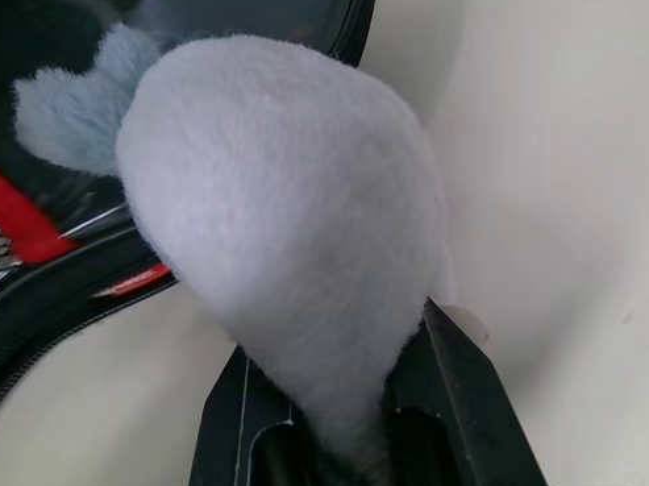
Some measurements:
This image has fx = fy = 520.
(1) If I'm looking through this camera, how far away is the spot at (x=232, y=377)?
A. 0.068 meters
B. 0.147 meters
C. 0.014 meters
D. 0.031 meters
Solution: A
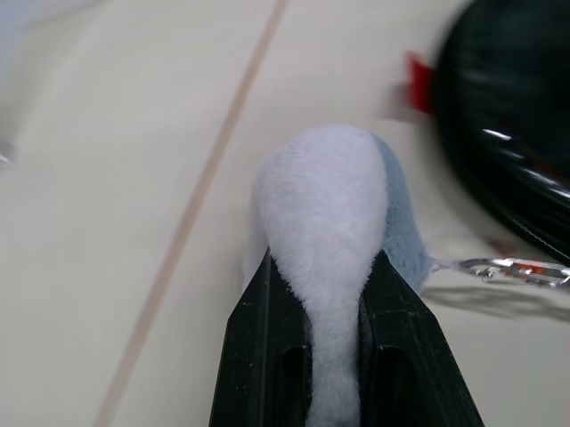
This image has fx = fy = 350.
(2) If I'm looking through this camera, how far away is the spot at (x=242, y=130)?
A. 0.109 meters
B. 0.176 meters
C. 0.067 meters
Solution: B
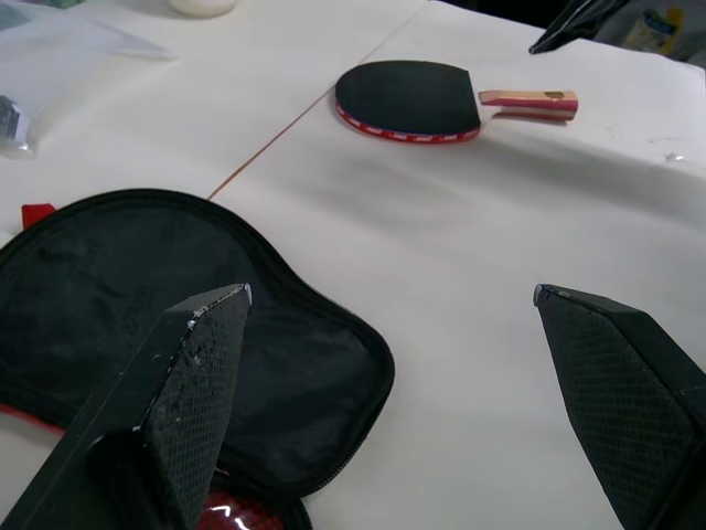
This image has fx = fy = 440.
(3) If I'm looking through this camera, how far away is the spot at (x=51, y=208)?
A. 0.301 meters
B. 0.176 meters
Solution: A
